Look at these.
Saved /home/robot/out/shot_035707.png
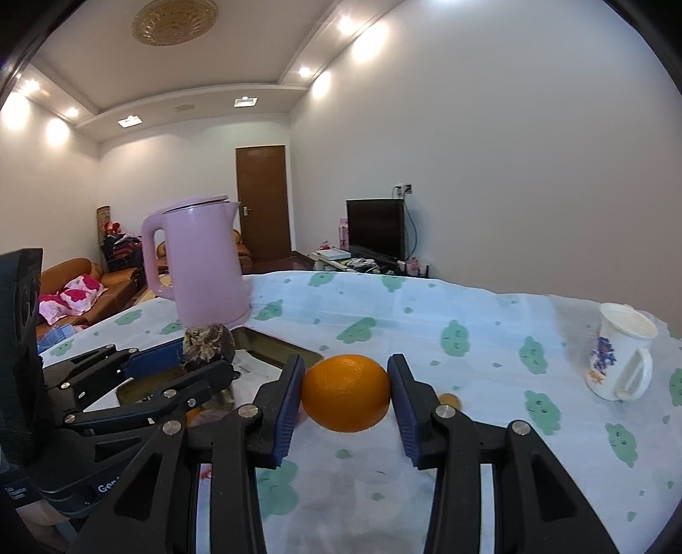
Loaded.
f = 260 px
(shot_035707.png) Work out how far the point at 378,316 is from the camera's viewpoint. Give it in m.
0.407 m.
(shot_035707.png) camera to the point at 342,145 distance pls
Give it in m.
2.443 m.
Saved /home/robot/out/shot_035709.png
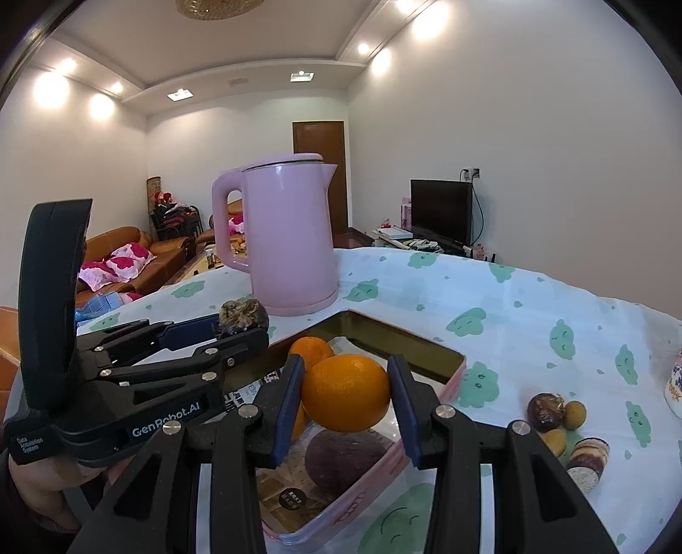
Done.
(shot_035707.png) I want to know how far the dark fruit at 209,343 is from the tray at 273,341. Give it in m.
0.158 m.
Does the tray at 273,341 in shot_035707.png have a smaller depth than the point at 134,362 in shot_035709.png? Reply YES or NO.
NO.
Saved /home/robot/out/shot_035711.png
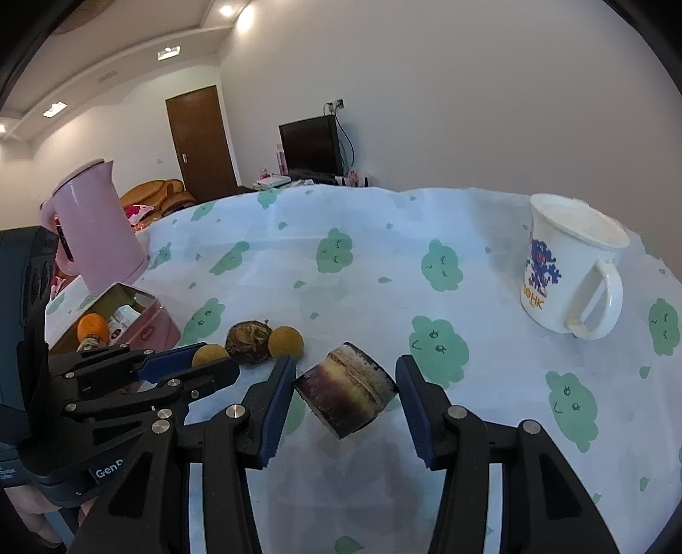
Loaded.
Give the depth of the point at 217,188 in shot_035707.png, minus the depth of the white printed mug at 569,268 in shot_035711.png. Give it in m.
3.535 m.
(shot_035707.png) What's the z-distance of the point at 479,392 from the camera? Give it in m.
0.246 m.
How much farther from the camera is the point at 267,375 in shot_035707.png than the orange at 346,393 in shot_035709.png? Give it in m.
0.199 m.
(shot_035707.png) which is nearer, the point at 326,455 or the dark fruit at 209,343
The dark fruit at 209,343.
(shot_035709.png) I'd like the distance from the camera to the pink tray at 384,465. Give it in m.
0.122 m.
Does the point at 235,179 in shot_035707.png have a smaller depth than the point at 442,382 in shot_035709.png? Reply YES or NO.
NO.
